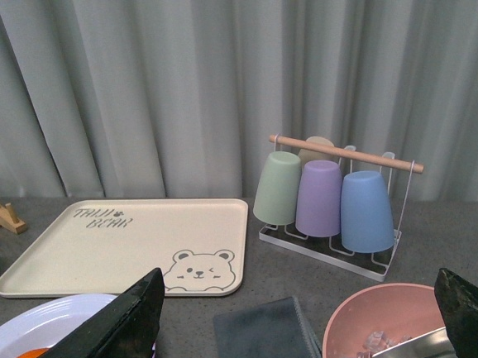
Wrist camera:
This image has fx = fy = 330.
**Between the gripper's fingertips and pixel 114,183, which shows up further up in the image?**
Pixel 114,183.

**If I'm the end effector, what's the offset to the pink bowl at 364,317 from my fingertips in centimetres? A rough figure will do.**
11 cm to the right, then 24 cm down, then 19 cm forward.

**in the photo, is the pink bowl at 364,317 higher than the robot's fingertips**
No.

